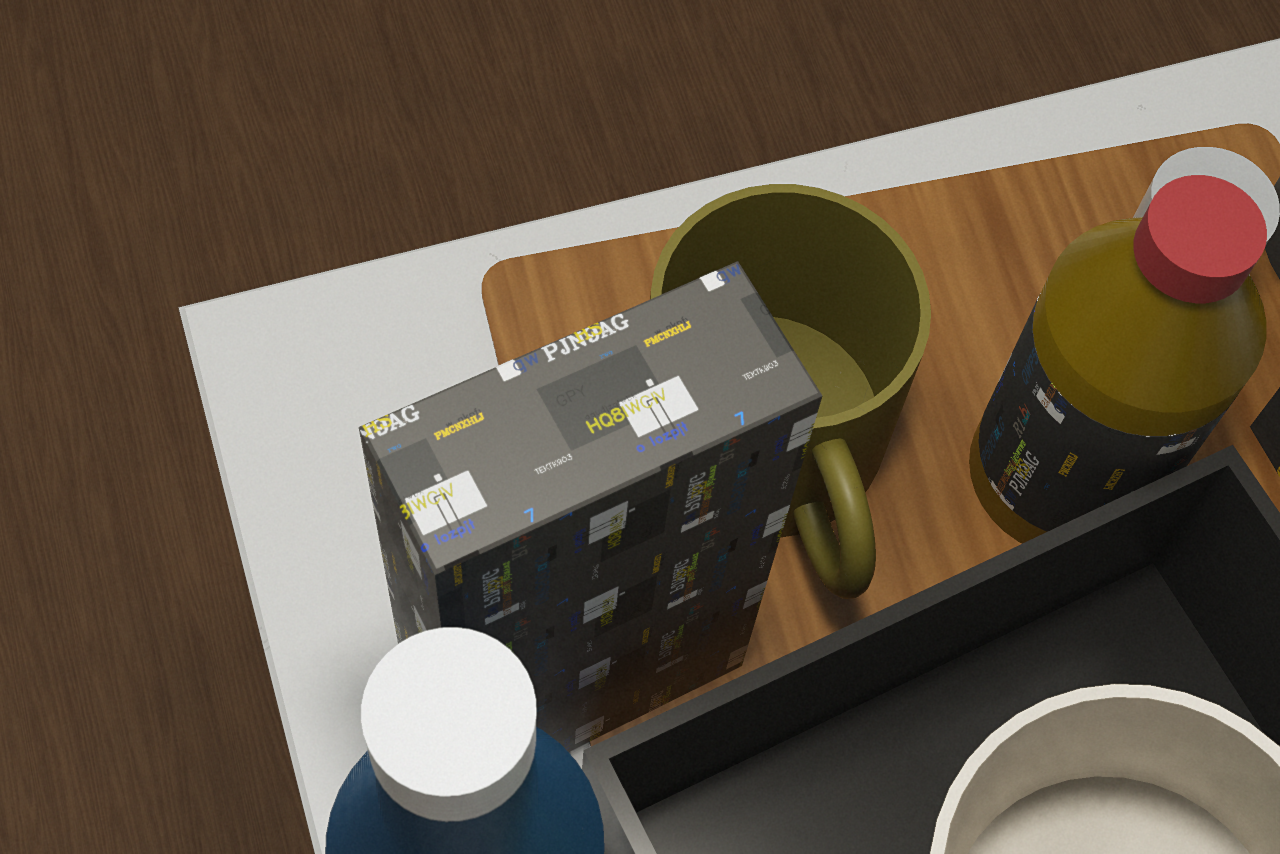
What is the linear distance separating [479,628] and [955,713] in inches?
7.58

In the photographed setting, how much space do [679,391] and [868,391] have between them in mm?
212

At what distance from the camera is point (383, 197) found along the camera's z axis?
161.1 centimetres

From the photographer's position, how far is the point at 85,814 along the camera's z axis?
1.373 meters

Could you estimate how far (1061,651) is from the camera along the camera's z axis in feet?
1.916

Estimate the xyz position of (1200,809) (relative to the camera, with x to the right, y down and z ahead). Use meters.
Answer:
(0.147, 0.100, 0.508)

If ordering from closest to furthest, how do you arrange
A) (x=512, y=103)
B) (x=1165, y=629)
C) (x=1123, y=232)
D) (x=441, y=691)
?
(x=441, y=691)
(x=1123, y=232)
(x=1165, y=629)
(x=512, y=103)

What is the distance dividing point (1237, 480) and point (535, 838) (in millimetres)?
248

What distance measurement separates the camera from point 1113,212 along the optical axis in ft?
2.158

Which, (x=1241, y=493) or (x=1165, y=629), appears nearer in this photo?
(x=1241, y=493)

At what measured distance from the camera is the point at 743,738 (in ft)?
1.770

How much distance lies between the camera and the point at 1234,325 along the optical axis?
0.502m

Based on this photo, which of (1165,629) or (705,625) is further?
(1165,629)

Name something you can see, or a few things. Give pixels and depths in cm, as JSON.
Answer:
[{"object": "box", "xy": [602, 501], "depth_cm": 40.8}]

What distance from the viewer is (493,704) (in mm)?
334

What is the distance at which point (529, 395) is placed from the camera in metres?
0.415

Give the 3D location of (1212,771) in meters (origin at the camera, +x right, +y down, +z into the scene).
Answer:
(0.141, 0.085, 0.476)

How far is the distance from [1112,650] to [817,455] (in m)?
0.119
